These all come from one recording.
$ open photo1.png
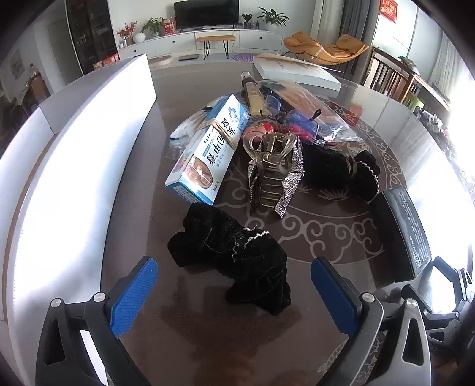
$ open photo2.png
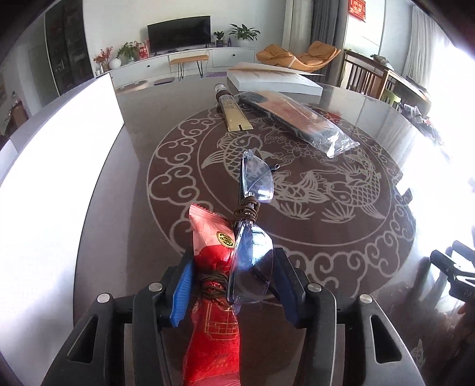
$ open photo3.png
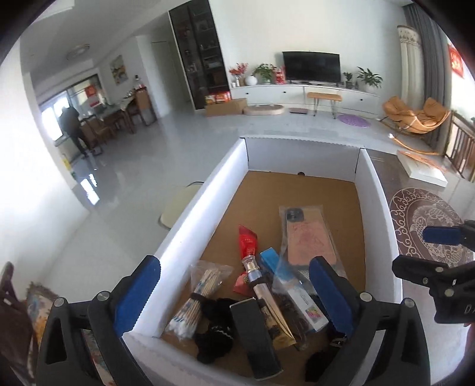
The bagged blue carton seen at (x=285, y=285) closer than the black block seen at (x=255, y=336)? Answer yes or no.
no

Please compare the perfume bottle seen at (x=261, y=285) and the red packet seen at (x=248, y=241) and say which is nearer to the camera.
the perfume bottle

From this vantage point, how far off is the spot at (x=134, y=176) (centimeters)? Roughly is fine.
192 cm

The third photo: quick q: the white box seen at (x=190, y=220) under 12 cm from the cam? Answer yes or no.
no

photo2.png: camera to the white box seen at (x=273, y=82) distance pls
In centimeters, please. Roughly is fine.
31 cm

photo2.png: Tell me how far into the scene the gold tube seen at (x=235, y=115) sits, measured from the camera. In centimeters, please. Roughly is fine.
23 cm

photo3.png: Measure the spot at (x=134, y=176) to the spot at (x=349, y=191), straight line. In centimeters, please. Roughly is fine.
214 cm

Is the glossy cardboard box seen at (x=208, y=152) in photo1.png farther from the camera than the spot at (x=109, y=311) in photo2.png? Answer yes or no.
yes

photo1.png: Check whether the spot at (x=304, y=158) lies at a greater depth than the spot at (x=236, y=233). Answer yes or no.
yes

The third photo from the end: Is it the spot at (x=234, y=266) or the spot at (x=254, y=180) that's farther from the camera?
the spot at (x=254, y=180)

